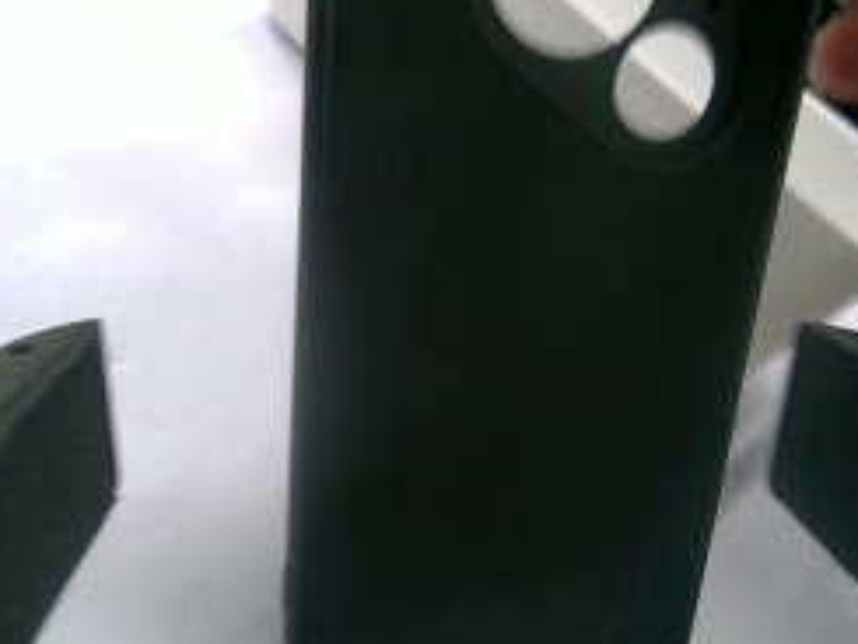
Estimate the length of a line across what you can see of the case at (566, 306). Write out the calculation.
Actual span: about 7.8 cm
Edge pixels: (299, 297), (754, 314)
Span in pixels = sqrt((754 - 299)^2 + (314 - 297)^2) = 455 px
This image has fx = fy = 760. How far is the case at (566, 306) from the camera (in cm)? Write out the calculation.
Depth = focal length * actual span / span in pixels = 760 * 7.8 / 455 = 13.0 cm
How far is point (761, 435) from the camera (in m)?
0.303
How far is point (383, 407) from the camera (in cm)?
12.8
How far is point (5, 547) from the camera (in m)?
0.069
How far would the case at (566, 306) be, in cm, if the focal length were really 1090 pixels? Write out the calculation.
Depth = focal length * actual span / span in pixels = 1090 * 7.8 / 455 = 18.7 cm
